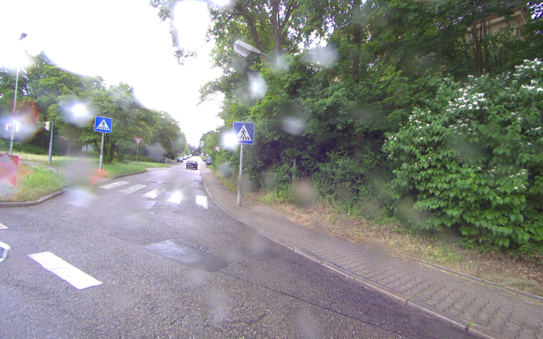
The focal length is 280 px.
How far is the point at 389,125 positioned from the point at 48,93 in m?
47.4

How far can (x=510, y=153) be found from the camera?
489 cm

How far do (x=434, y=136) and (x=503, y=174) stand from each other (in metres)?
1.35

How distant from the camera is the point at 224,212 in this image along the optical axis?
9534 millimetres

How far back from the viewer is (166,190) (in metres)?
13.5

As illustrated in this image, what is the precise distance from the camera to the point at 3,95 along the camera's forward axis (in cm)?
3782

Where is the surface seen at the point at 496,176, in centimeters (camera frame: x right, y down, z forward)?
(421, -2, 524)

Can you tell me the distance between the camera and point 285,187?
1102cm

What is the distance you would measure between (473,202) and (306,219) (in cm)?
434

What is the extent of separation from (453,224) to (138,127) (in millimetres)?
22675

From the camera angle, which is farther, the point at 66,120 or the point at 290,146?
the point at 66,120

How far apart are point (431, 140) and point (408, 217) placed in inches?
76.5

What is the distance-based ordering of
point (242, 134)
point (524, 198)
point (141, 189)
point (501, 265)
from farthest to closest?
1. point (141, 189)
2. point (242, 134)
3. point (501, 265)
4. point (524, 198)

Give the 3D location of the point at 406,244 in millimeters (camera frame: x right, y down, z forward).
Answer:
(3052, 1487, 6375)

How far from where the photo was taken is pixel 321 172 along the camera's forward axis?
33.9 feet

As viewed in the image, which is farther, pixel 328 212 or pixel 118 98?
pixel 118 98

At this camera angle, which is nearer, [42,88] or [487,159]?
[487,159]

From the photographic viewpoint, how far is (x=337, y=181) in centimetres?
887

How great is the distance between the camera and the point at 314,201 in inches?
394

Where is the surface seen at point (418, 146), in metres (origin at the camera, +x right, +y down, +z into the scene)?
(3.22, -0.66, 6.18)

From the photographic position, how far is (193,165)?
44313 millimetres

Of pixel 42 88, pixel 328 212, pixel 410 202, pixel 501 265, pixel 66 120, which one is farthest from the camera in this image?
pixel 42 88

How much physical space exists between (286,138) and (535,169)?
740 centimetres
